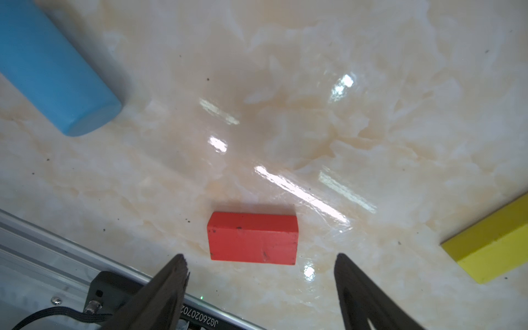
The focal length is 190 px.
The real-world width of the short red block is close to 0.033 m.
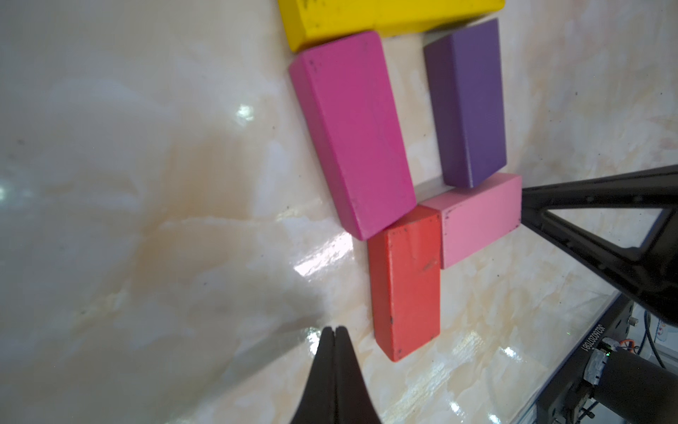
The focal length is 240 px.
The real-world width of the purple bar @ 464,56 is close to 0.031 m.
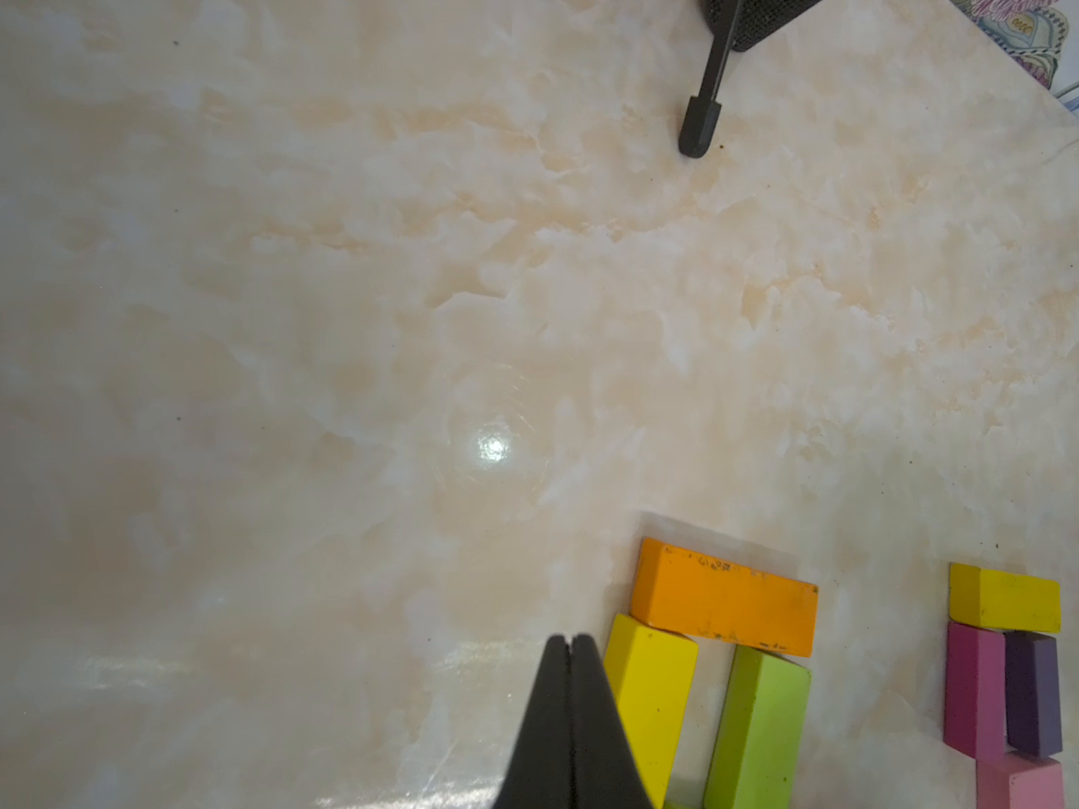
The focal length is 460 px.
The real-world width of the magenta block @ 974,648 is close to 0.030 m.
